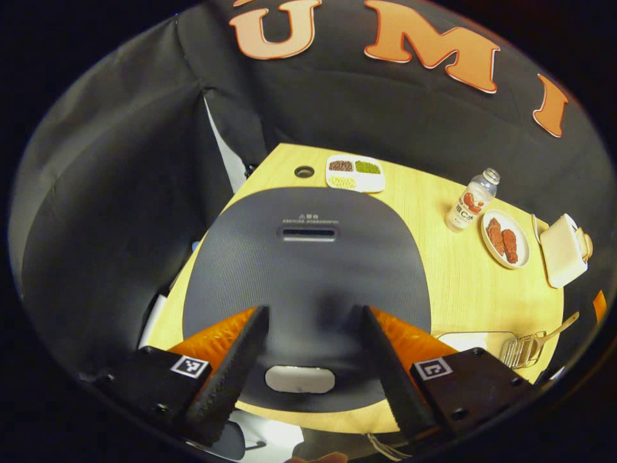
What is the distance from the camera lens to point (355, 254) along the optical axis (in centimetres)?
18.4

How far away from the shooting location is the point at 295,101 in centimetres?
55.8

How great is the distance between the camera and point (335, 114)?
0.543 m

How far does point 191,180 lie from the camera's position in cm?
82.4

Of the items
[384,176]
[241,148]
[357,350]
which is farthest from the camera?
[241,148]

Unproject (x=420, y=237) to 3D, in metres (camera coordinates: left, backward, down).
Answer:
(-0.243, -0.399, 0.014)

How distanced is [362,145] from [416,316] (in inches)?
24.51

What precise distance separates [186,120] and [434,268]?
3.291 feet

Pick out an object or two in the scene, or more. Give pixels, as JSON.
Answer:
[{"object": "closed rice cooker", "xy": [306, 283]}]

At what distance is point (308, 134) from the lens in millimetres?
664

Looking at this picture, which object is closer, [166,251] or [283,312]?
[283,312]

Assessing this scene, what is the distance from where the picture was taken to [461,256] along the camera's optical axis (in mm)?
357

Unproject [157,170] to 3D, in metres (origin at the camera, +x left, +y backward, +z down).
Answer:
(0.574, -0.591, -0.266)

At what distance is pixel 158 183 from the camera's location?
0.625 m

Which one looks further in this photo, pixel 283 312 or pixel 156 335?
pixel 156 335

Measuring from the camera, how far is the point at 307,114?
587mm

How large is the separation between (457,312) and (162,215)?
104.1cm
